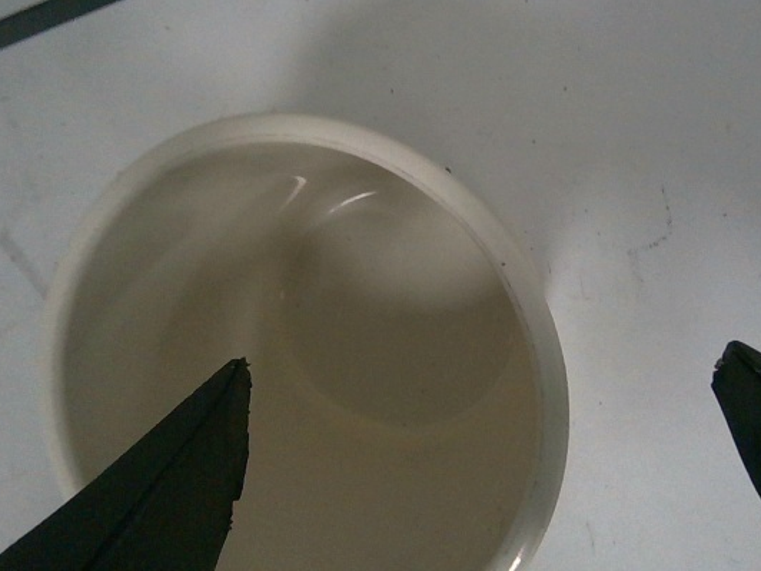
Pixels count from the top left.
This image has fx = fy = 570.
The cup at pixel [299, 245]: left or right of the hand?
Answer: That's left.
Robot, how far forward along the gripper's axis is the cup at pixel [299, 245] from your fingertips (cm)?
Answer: Something like 7.6 cm.
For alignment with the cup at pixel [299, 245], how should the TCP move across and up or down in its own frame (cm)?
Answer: Shift 4.3 cm left and 2.2 cm down.
